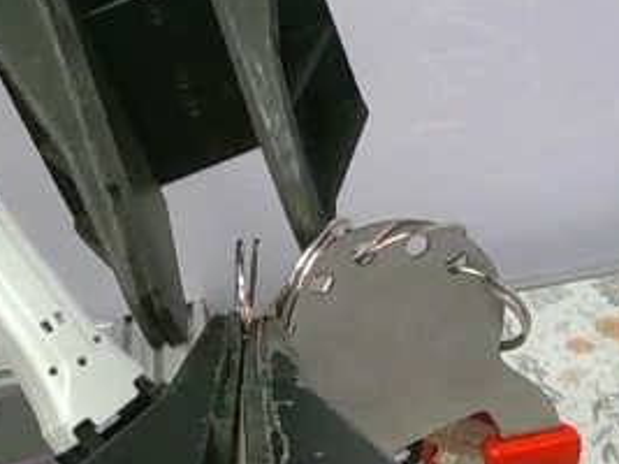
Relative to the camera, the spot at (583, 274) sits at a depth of 90.1cm.
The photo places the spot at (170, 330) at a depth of 17.5cm.
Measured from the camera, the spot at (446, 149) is 84.5cm away.
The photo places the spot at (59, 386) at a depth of 52.6cm.
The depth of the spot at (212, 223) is 85.3cm.
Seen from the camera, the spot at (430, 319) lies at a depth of 16.1cm.
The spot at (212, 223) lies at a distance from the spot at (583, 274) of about 36.4cm.
